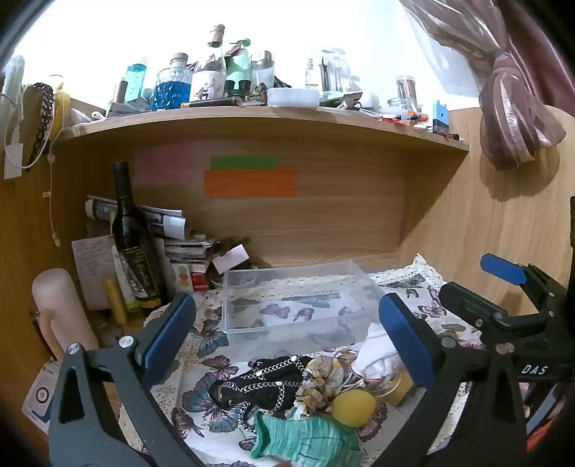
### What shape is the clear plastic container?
It is a rectangular, open-topped box.

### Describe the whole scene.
A wooden shelf unit holds a row of bottles and other items along its curved top, with a dark bottle and stacked papers or packages standing below on the left. In the middle, an empty clear bin sits on a floral-patterned cloth, with several bunched fabrics in front of it. Two dark gripper fingers come in from the bottom of the view, and a shiny mauve item hangs at the upper right.

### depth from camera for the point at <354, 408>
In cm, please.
17.0cm

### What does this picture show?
A gripper reaches toward a cluttered wooden shelf unit with bottles on top and an empty clear bin surrounded by bunched fabrics below.

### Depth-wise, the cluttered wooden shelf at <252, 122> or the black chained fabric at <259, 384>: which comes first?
The black chained fabric

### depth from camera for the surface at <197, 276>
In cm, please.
39.5cm

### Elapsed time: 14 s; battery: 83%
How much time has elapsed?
14 s

